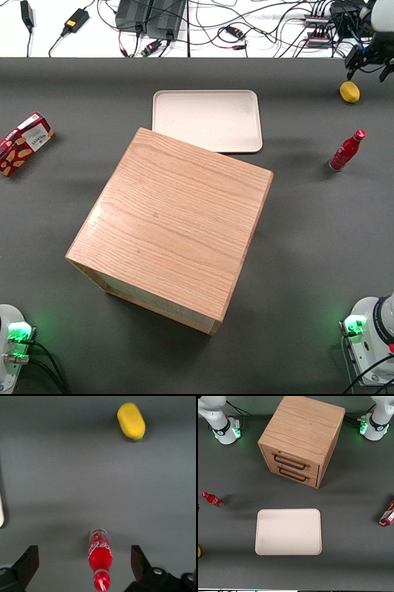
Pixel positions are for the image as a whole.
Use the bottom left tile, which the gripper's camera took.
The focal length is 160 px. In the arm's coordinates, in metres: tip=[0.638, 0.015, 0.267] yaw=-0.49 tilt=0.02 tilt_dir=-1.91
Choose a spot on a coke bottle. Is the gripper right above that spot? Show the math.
Coke bottle: pixel (100, 559)
Where the gripper would land: (89, 499)
Gap right in the picture ≈ 0.021 m
Gap up in the picture ≈ -0.093 m
Picture right, in the arm's axes = (cos(yaw), sin(yaw)) = (cos(-0.49), sin(-0.49)) = (0.882, -0.471)
Picture up, in the arm's axes = (-sin(yaw), cos(yaw)) = (0.471, 0.882)
Move = gap right · picture right + gap up · picture up = 0.021 · (0.882, -0.471) + (-0.093) · (0.471, 0.882) = (-0.025, -0.092) m
Goal = tip + move = (0.638, 0.015) + (-0.025, -0.092) = (0.613, -0.077) m
Distance to move = √((-0.025)² + (-0.092)²) = 0.095 m
Lined up (within 0.02 m)? 0.095 ≥ 0.02, so no
